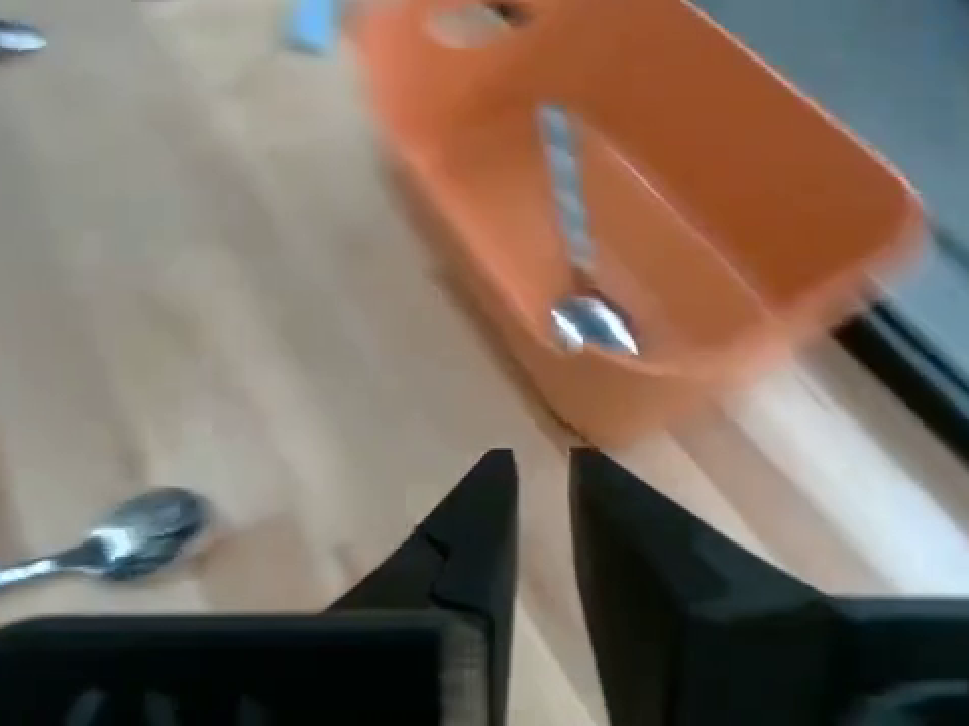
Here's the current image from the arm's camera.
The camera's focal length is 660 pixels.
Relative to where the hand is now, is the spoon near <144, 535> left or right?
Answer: left
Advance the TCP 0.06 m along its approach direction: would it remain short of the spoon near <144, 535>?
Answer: yes
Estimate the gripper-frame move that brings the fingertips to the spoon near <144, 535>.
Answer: left 0.123 m, down 0.074 m, forward 0.086 m
